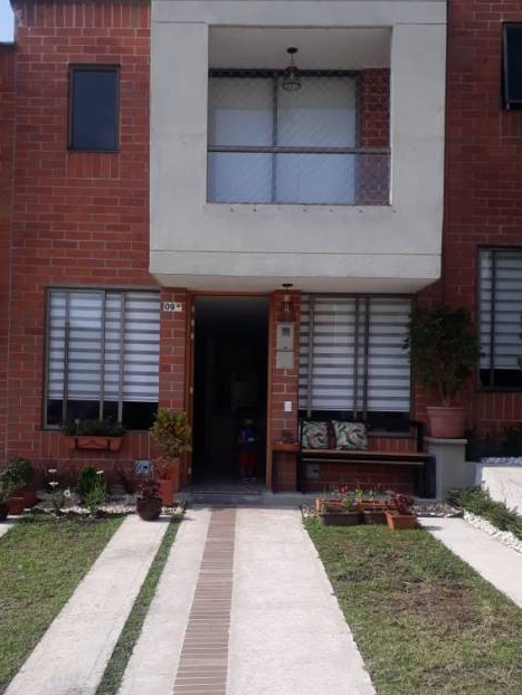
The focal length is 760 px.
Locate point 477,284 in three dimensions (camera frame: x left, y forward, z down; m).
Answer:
(-2.90, 10.37, -0.84)

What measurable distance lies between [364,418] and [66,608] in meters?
5.53

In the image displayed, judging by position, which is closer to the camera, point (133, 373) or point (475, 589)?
point (475, 589)

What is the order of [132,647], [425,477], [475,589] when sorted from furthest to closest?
[425,477], [475,589], [132,647]

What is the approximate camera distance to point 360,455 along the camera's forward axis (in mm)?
9748

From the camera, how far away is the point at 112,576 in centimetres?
651

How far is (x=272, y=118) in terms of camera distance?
34.6ft

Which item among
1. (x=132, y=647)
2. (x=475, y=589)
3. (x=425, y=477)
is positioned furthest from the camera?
(x=425, y=477)

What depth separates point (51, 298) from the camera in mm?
10272

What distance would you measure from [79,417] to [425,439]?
4.60 m

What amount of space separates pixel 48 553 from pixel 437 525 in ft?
13.6

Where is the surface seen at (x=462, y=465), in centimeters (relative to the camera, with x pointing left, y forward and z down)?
(-251, 953, 147)

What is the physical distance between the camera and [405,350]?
10303mm

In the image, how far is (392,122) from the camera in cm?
932

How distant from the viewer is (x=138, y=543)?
7602 mm

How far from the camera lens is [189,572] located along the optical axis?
6618 mm

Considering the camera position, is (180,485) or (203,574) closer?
(203,574)

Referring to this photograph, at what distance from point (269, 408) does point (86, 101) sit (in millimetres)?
4840

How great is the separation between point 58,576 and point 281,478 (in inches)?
161

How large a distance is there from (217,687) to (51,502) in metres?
5.34

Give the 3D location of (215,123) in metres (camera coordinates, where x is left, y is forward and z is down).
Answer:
(0.63, 10.54, -3.03)

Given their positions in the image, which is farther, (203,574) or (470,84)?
(470,84)

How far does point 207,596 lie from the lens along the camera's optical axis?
5963mm
